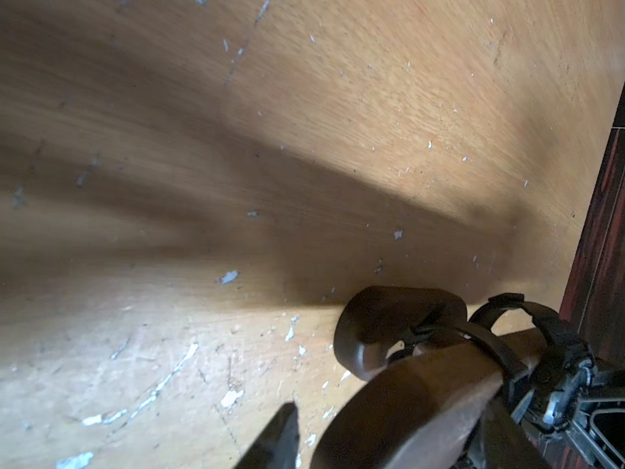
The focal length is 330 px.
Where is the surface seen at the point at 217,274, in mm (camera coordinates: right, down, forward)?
(-35, 15, 141)

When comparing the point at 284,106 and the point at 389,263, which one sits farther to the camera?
the point at 389,263

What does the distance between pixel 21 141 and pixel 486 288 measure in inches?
13.01

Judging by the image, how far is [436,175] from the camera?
21.3 cm

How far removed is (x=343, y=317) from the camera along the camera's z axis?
0.187 metres

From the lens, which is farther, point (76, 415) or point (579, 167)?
point (579, 167)

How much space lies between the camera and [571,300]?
0.567 metres

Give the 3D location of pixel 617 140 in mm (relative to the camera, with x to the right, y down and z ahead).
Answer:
(588, -171, 532)

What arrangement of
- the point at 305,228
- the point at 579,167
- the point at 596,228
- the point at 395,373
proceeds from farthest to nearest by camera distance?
the point at 596,228, the point at 579,167, the point at 305,228, the point at 395,373

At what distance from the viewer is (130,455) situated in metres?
0.139

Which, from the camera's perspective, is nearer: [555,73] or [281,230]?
[281,230]

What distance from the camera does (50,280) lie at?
4.45 inches

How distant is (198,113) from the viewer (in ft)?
0.405

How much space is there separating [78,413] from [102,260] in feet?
0.156

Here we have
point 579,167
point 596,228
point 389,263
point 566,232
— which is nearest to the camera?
point 389,263

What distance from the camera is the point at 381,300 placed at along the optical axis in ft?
0.610

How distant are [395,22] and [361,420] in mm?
168

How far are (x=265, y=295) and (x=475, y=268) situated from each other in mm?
211

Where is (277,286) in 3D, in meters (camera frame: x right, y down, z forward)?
(-0.014, 0.022, 0.159)

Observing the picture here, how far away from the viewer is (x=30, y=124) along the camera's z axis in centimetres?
10.3

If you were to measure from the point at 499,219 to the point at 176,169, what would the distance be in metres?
0.280

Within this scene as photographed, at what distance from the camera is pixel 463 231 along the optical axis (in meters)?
0.254

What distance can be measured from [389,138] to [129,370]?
14.8cm
